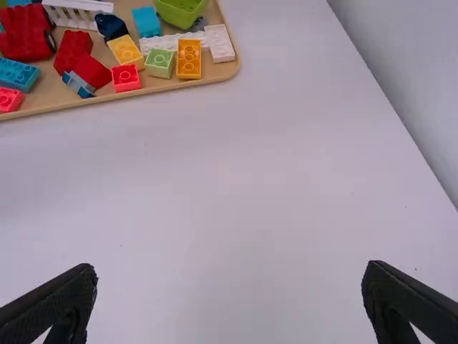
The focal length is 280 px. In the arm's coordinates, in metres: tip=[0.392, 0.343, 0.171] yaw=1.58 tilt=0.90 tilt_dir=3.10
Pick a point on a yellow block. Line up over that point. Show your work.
Yellow block: pixel (123, 46)
Spot straight below the gripper: (218, 299)
Offset right in the picture ≈ -0.133 m
Offset up in the picture ≈ 0.309 m
Picture right, in the arm's axes = (cos(yaw), sin(yaw)) = (cos(1.58), sin(1.58)) = (-0.009, 1.000)
Picture up, in the arm's axes = (-sin(yaw), cos(yaw)) = (-1.000, -0.009)
Move = offset right × picture right + offset up × picture up = -0.133 × (-0.009, 1.000) + 0.309 × (-1.000, -0.009) = (-0.308, -0.136) m
New position = tip + move = (0.392, 0.343) + (-0.308, -0.136) = (0.084, 0.207) m
Length of the move = √((-0.308)² + (-0.136)²) = 0.337 m
Lined up before moving (within 0.02 m)? 0.337 ≥ 0.02, so no
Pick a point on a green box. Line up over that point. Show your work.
Green box: pixel (159, 64)
Spot straight below the gripper: (218, 299)
Offset right in the picture ≈ -0.082 m
Offset up in the picture ≈ 0.285 m
Picture right, in the arm's axes = (cos(yaw), sin(yaw)) = (cos(1.58), sin(1.58)) = (-0.009, 1.000)
Picture up, in the arm's axes = (-sin(yaw), cos(yaw)) = (-1.000, -0.009)
Move = offset right × picture right + offset up × picture up = -0.082 × (-0.009, 1.000) + 0.285 × (-1.000, -0.009) = (-0.284, -0.085) m
New position = tip + move = (0.392, 0.343) + (-0.284, -0.085) = (0.108, 0.258) m
Length of the move = √((-0.284)² + (-0.085)²) = 0.296 m
Lined up before moving (within 0.02 m)? 0.296 ≥ 0.02, so no
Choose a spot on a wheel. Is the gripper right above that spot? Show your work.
Wheel: pixel (50, 39)
Spot straight below the gripper: (218, 299)
Offset right in the picture ≈ -0.237 m
Offset up in the picture ≈ 0.324 m
Picture right, in the arm's axes = (cos(yaw), sin(yaw)) = (cos(1.58), sin(1.58)) = (-0.009, 1.000)
Picture up, in the arm's axes = (-sin(yaw), cos(yaw)) = (-1.000, -0.009)
Move = offset right × picture right + offset up × picture up = -0.237 × (-0.009, 1.000) + 0.324 × (-1.000, -0.009) = (-0.322, -0.240) m
New position = tip + move = (0.392, 0.343) + (-0.322, -0.240) = (0.070, 0.103) m
Length of the move = √((-0.322)² + (-0.240)²) = 0.402 m
Lined up (within 0.02 m)? 0.402 ≥ 0.02, so no
